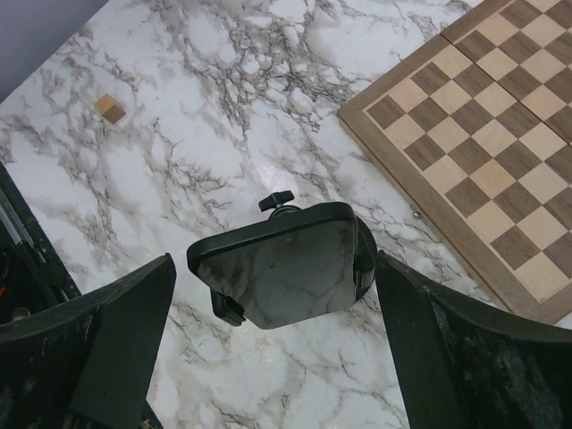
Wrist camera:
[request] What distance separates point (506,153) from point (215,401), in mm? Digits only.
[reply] 388
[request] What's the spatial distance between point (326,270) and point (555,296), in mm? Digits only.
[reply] 250
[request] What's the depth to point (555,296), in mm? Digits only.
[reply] 301
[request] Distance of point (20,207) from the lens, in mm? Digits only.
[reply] 498
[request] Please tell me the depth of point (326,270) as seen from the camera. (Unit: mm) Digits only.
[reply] 176
